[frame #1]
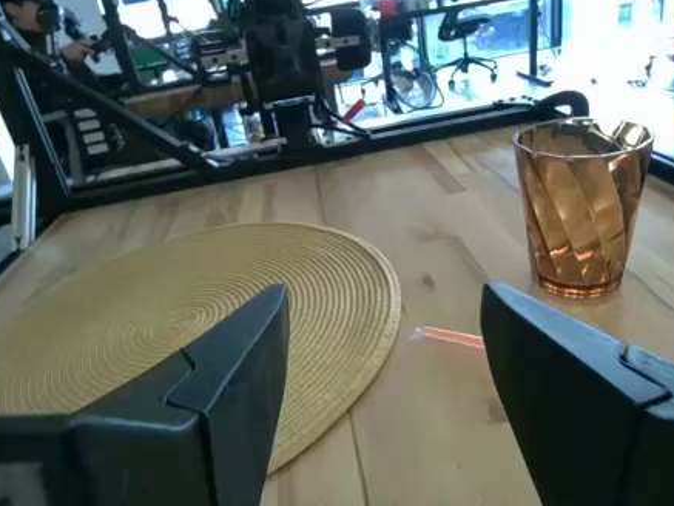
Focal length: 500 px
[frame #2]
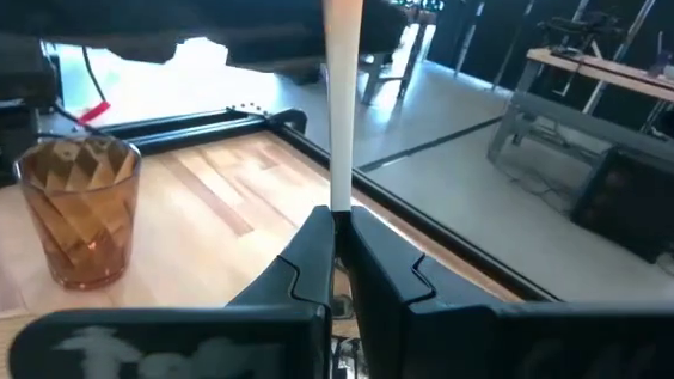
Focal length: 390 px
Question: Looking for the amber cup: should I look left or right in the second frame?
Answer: left

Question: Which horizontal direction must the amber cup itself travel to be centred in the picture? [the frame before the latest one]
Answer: left

